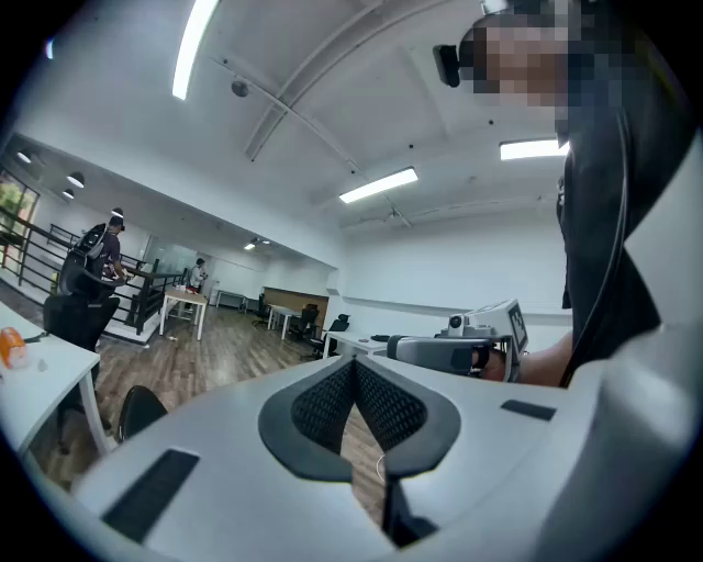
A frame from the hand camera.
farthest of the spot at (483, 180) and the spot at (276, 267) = spot at (276, 267)
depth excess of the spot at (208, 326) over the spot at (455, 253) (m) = 0.63
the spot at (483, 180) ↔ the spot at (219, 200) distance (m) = 4.11
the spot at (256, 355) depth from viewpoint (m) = 2.68
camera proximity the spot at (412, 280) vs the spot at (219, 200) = spot at (219, 200)
